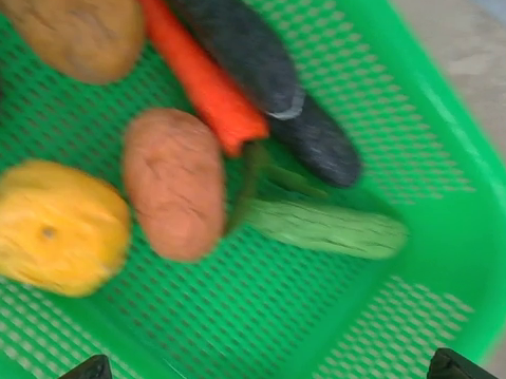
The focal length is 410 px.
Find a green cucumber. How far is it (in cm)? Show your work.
Location: (330, 228)
Edges: (323, 250), (330, 205)
Span in pixels = sqrt((330 - 323)^2 + (250 - 205)^2) = 46 px
Real span: about 3.0 cm
Depth = focal length * real span / span in pixels = 410 * 3.0 / 46 = 26.7 cm
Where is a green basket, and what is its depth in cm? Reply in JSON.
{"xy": [269, 360], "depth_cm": 29.5}
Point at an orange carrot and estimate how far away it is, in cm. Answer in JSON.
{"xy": [233, 119], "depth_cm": 24.7}
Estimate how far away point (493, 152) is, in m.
0.24
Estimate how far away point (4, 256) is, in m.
0.18
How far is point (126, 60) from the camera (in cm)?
22.0
